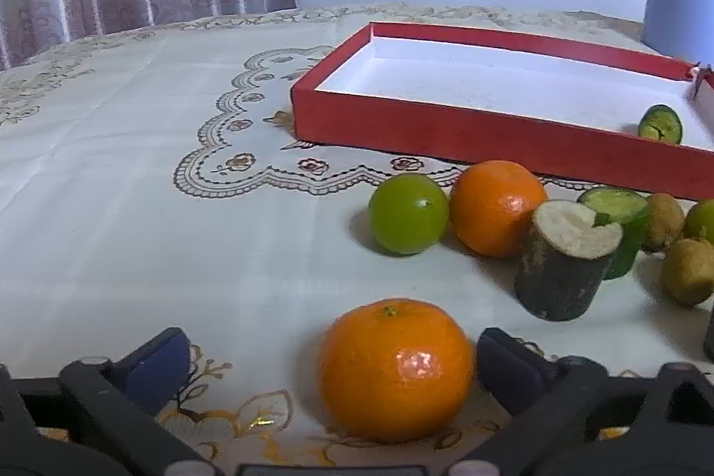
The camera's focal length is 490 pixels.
In a mirrored copy of the camera image, which side of the kettle would the green round fruit seen at (409, 204) appear on: right or left?
1) left
2) right
2
If the camera's far clipping plane were pulled steadily inward, which of the kettle or the orange seen at (395, 363) would get clipped first?
1) the kettle
2) the orange
1
If you average the pixel positions of the green round fruit seen at (409, 204) and the kettle, is the result to the left or right of the kettle?
1) left
2) right
1
With y measured downward from the top of the image, whose center has the lower y number, the kettle or the orange seen at (395, 363)?
1) the kettle
2) the orange
1
To touch the orange seen at (395, 363), would the camera have to travel farther than the green round fruit seen at (409, 204) is from it?
1) no
2) yes
1
